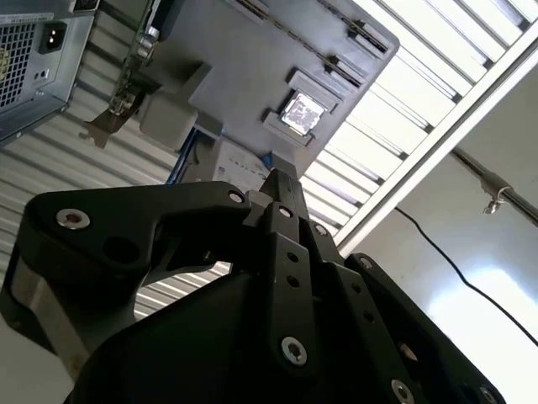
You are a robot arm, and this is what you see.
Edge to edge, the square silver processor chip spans 3.5 cm.
